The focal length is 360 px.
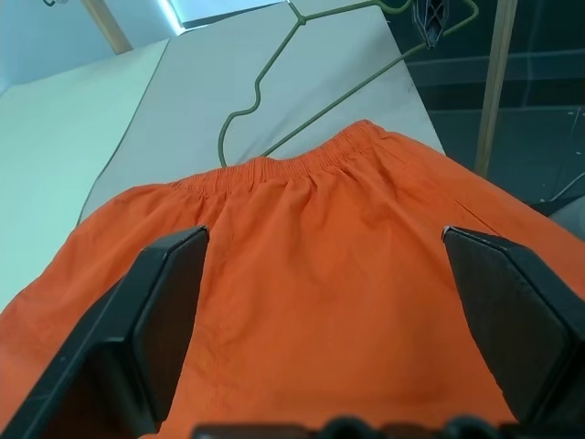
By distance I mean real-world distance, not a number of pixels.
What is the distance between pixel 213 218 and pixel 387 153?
6.16 inches

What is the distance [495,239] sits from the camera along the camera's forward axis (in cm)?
8.7

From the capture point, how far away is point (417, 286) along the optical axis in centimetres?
23.0

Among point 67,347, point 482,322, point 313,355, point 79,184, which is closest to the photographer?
point 67,347

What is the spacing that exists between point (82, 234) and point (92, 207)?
0.123 m

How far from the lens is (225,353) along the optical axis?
9.16 inches

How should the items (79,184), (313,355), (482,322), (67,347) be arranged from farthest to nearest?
1. (79,184)
2. (313,355)
3. (482,322)
4. (67,347)

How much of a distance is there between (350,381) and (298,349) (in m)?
0.037

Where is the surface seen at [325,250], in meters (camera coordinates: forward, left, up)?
(0.268, -0.026, -0.023)

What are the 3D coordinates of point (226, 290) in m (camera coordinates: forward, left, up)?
(0.261, 0.047, -0.052)

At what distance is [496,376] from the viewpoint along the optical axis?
80 mm

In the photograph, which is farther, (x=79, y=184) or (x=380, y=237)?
(x=79, y=184)

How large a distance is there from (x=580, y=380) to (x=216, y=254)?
243 millimetres

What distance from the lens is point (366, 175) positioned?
0.293 m

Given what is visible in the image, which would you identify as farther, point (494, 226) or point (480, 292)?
point (494, 226)

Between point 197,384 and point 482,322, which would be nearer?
point 482,322

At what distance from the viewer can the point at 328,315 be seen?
0.237m

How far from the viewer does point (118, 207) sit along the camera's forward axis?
13.13 inches

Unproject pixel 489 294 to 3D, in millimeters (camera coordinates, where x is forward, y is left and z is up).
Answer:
(83, -46, -18)

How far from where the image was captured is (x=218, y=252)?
10.99 inches

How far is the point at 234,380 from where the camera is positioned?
222mm

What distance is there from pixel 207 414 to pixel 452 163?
24.2cm

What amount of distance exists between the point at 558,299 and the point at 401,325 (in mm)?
161
